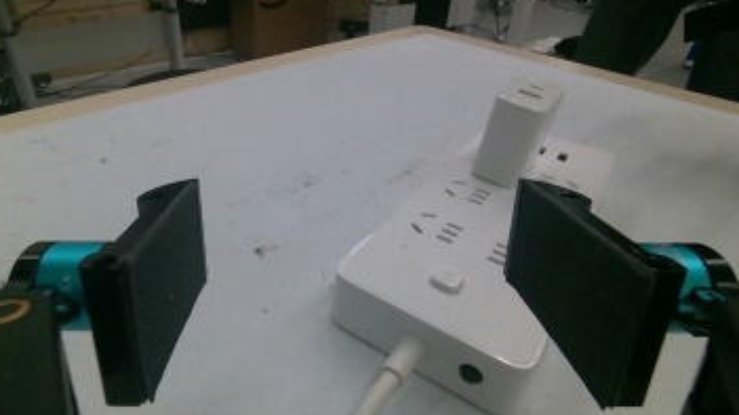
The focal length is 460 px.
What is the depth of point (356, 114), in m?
0.416
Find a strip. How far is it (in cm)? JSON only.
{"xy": [457, 268], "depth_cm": 20.3}
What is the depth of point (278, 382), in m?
0.187
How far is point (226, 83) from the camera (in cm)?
47.2
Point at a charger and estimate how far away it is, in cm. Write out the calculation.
Location: (516, 131)
Edges: (495, 182), (536, 81)
Span in pixels = √((536 - 495)² + (182 - 81)²) = 109 px
Real span ≈ 6.2 cm
Depth = focal length · real span / span in pixels = 460 · 6.2 / 109 = 26.2 cm
